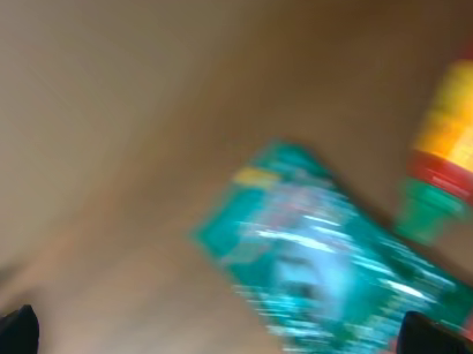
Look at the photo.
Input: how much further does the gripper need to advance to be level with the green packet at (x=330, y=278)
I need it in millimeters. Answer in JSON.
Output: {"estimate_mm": 181}
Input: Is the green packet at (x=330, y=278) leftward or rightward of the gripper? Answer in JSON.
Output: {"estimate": "right"}
